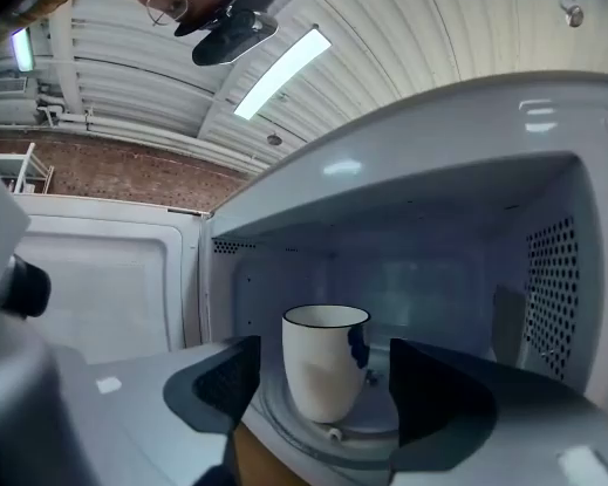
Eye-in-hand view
How far into the scene is point column 190, row 269, counting from the camera? A rough figure will do.
0.2 m
Would you say point column 244, row 283 or point column 191, row 190 is farther from the camera?
Point column 191, row 190
Please tell me the depth of point column 193, row 163 as seen from the camera. A rough figure will do.
2.5 m
What's the 3D distance point column 191, row 190 to point column 193, row 163? A rough figure will do.
0.4 m
Depth of point column 281, row 136 from the viewer? A rough figure will do.
2.6 m
Is the distance from the camera to point column 209, row 114 smaller than the distance from the camera to point column 302, row 205? (yes/no)
No
how far between point column 209, row 114 and point column 281, row 136
A rough figure will do.
1.1 m
